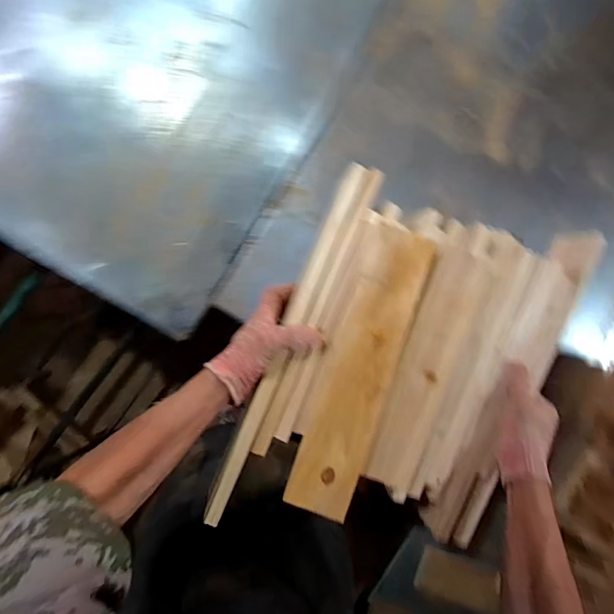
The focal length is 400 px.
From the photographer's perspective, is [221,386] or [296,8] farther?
[296,8]

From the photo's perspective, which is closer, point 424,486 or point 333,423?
point 333,423

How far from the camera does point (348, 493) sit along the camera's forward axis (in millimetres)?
486

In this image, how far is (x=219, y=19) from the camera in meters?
0.695

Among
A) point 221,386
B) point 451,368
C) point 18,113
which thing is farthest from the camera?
point 18,113

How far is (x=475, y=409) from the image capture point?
1.810 ft

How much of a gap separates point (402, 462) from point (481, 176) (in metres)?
0.480

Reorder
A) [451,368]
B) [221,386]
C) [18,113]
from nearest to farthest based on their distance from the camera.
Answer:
[221,386] < [451,368] < [18,113]

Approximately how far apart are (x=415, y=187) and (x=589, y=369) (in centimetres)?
43.9

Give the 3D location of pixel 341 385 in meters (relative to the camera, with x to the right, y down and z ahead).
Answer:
(0.043, 0.097, 0.491)

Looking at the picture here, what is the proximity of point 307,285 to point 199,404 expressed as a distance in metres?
0.192

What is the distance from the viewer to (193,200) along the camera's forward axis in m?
0.650

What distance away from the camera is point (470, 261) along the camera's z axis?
528 mm

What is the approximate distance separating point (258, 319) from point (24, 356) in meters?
1.089

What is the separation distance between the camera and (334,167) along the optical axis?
685mm

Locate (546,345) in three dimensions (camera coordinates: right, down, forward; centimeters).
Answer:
(34.4, 5.6, 57.1)

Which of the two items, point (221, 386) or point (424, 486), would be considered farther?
point (424, 486)

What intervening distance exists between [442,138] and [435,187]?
0.081 meters

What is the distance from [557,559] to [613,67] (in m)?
0.774

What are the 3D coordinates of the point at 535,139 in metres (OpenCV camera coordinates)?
(0.399, -0.292, 0.692)

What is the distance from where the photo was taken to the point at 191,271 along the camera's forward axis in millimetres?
661

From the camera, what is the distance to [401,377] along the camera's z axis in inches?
19.58

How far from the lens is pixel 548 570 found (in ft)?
1.448
